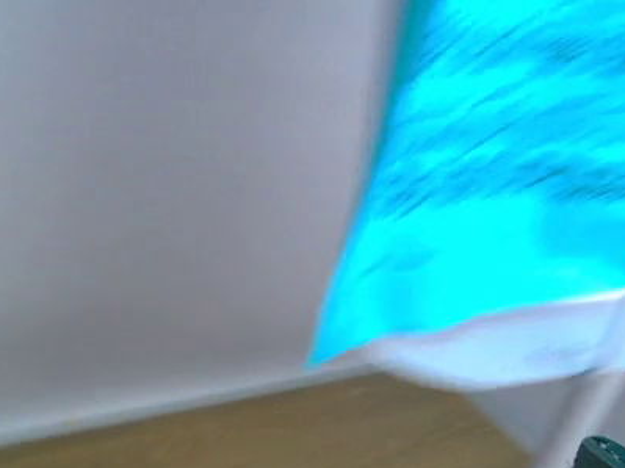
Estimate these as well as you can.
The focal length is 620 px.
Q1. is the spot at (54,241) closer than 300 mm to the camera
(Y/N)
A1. N

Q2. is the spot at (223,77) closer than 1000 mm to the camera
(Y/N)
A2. Y

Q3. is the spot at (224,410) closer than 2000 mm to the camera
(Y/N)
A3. Y

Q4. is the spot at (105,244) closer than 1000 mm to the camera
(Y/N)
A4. Y

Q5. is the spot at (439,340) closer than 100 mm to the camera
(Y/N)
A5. N

